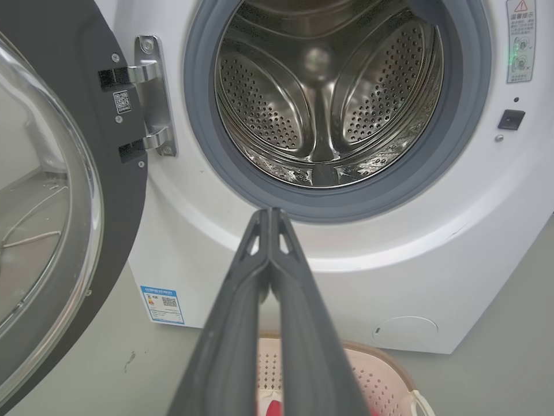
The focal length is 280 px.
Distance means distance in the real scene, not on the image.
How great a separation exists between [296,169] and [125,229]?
1.673 ft

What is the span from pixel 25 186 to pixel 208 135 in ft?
0.640

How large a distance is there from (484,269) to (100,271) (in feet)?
1.690

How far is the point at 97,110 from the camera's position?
0.264m

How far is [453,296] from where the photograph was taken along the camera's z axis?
45.8 cm

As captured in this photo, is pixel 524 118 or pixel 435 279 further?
pixel 435 279

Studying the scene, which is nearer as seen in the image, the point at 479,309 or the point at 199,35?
the point at 199,35

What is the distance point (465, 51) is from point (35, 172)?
0.421 meters

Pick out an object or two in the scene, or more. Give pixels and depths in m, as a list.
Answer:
- gasket (359, 200): 0.408 m

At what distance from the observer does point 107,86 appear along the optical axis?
274 mm

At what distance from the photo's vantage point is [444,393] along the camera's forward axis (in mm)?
518

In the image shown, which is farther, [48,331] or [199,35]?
[199,35]

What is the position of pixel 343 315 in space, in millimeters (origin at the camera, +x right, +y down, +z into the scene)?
(119, 193, 513)

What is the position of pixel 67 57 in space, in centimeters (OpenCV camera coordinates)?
(-17.6, -12.6, 22.8)

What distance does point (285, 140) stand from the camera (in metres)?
0.772

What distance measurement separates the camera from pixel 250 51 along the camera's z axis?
2.114 ft

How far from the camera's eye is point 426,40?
0.611 meters

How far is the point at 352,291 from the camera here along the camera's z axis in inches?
18.60
